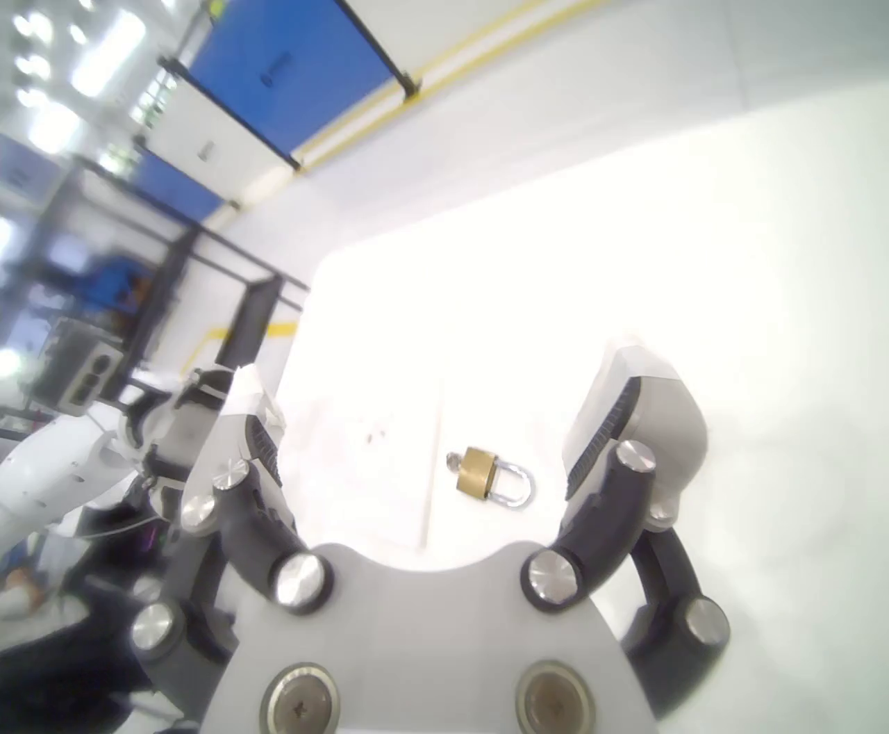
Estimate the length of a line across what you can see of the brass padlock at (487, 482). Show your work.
Real size ≈ 4.3 cm
Opposite edges: (483, 499), (496, 456)
Size in the image = sqrt((496 - 483)^2 + (499 - 456)^2) = 45 px
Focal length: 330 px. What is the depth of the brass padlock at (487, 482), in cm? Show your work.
Depth = focal length * real size / size in the image = 330 * 4.3 / 45 = 31.5 cm
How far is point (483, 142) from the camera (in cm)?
167.7
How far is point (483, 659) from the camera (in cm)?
4.8
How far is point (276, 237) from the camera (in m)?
2.96
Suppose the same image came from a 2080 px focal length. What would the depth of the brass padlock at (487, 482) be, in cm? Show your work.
Depth = focal length * real size / size in the image = 2080 * 4.3 / 45 = 198.8 cm
